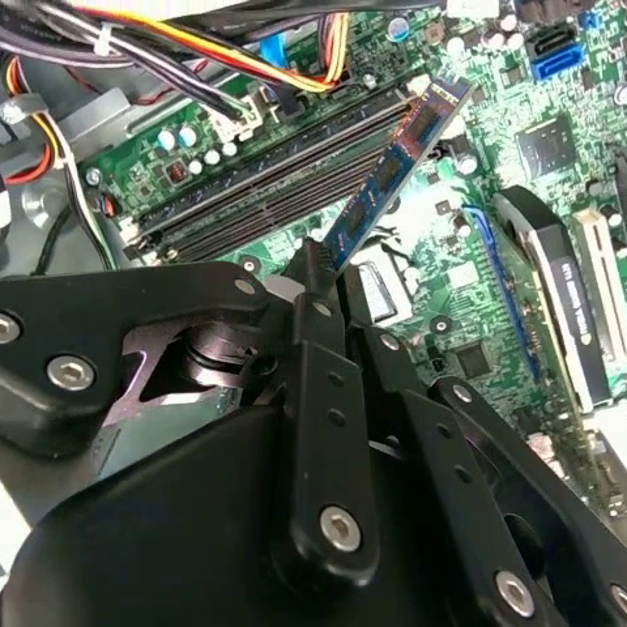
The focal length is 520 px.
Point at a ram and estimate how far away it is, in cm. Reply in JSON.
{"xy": [397, 162], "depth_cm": 15.6}
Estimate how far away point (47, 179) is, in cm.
25.9
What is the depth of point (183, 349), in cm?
11.3
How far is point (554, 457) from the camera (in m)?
0.285
